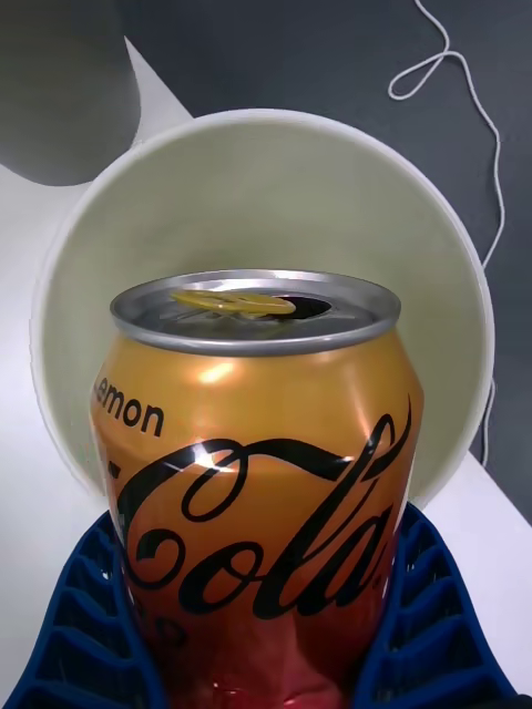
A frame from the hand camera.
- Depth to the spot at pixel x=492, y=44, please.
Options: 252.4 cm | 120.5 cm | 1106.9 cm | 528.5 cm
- 120.5 cm
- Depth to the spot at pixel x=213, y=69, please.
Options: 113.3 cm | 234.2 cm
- 113.3 cm
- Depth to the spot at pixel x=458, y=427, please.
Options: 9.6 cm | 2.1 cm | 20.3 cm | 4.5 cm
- 20.3 cm
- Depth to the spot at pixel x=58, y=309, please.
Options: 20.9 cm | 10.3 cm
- 20.9 cm
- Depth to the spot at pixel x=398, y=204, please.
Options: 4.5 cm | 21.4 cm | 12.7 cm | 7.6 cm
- 21.4 cm
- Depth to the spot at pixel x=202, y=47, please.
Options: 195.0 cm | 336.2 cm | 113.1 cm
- 113.1 cm
